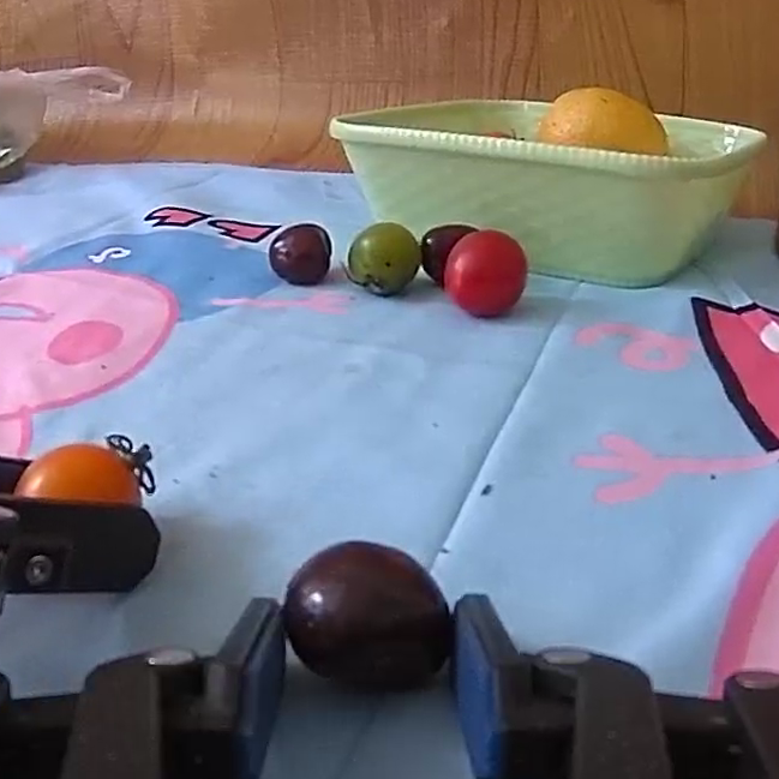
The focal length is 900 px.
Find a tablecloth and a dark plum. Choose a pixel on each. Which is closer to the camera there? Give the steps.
Tablecloth: at (507, 419), depth ≈ 23.8 cm
Dark plum: at (369, 617), depth ≈ 13.1 cm
Depths: 13.1 < 23.8
Closer to the camera: dark plum
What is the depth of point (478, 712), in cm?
10.2
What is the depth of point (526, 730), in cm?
9.2
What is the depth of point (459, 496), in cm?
20.6
